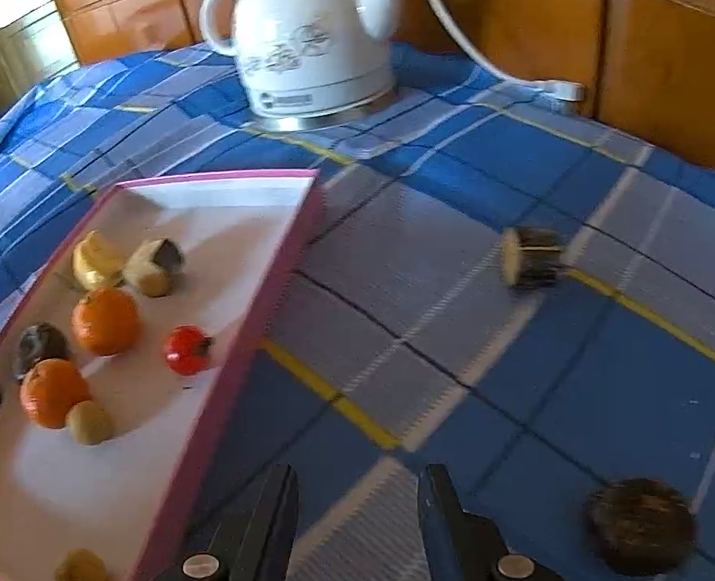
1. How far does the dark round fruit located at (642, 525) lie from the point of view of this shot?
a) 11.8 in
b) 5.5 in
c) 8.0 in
b) 5.5 in
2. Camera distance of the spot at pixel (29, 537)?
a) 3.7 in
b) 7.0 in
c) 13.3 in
b) 7.0 in
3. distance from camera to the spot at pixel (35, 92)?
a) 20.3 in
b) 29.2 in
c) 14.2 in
b) 29.2 in
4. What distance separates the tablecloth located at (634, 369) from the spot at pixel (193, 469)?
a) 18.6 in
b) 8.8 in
b) 8.8 in
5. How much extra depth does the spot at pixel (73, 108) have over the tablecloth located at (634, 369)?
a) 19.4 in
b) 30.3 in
a) 19.4 in
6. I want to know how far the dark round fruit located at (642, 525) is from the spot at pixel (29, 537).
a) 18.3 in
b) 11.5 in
b) 11.5 in
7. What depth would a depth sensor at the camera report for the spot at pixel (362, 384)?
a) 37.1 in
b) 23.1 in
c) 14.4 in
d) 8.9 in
d) 8.9 in
